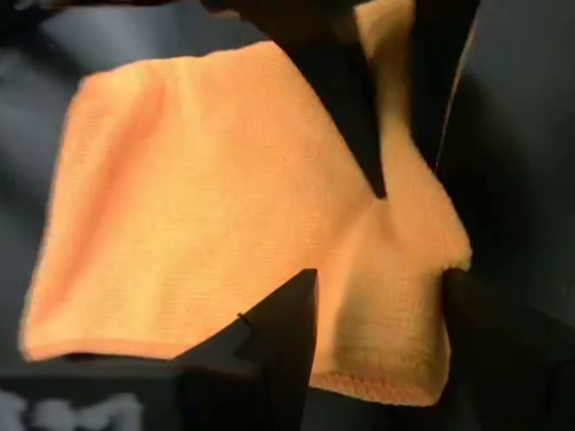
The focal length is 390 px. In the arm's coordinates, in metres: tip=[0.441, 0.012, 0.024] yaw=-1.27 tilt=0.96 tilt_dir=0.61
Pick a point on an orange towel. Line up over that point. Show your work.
Orange towel: pixel (401, 299)
Going straight down, the gripper lands at: (390, 294)
Offset right in the picture ≈ 0.004 m
Offset up in the picture ≈ -0.002 m
Picture right, in the arm's axes = (cos(yaw), sin(yaw)) = (cos(-1.27), sin(-1.27)) = (0.296, -0.955)
Picture up, in the arm's axes = (-sin(yaw), cos(yaw)) = (0.955, 0.296)
Move = offset right × picture right + offset up × picture up = 0.004 × (0.296, -0.955) + (-0.002) × (0.955, 0.296) = (-0.001, -0.004) m
New position = tip + move = (0.441, 0.012) + (-0.001, -0.004) = (0.440, 0.008) m
Distance to move = √((-0.001)² + (-0.004)²) = 0.004 m
Lined up before the move (within 0.02 m)? 0.004 < 0.02, so yes
